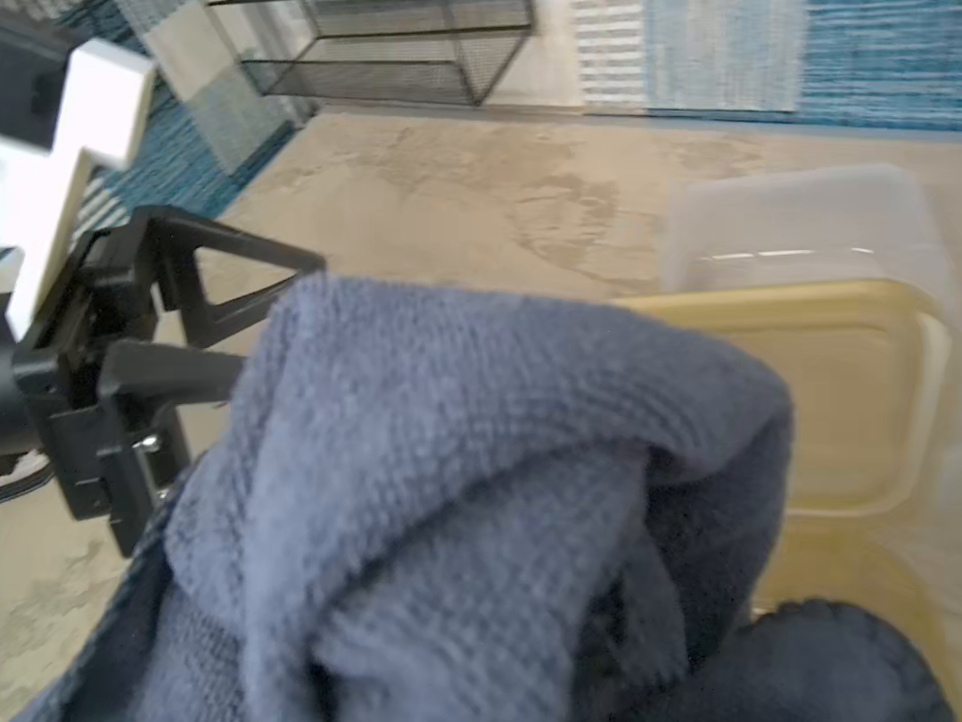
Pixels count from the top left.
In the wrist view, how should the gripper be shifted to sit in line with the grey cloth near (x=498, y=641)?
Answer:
0.006 m to the right and 0.040 m up
